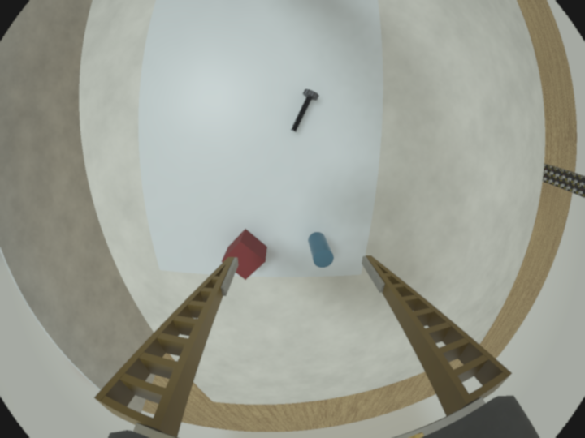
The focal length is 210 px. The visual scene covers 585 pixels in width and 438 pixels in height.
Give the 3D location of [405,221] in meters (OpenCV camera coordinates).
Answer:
(0.135, 0.003, 0.228)

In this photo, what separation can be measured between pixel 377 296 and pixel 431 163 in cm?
18.8

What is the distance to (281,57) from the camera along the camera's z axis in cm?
16.0

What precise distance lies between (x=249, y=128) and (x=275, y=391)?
1.621 ft

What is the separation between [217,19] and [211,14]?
0.48 inches

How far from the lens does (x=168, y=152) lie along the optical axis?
0.607ft

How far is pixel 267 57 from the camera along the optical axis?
160 millimetres

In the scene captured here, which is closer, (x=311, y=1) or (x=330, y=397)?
(x=311, y=1)

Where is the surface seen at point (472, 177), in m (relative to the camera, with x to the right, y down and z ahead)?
(0.244, -0.057, 0.212)

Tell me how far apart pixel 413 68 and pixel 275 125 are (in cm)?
16.9

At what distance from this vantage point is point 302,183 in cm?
20.5

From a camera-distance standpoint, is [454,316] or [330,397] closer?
[454,316]

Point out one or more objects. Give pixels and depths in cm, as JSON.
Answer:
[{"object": "cylinder", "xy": [320, 250], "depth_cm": 18.7}, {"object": "bolt", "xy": [305, 104], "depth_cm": 17.0}, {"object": "block", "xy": [247, 253], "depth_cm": 19.4}]

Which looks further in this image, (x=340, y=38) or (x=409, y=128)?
(x=409, y=128)

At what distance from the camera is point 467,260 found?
0.261m

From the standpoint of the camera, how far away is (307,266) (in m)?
0.239

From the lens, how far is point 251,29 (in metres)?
0.146

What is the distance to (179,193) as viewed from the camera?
0.201 meters
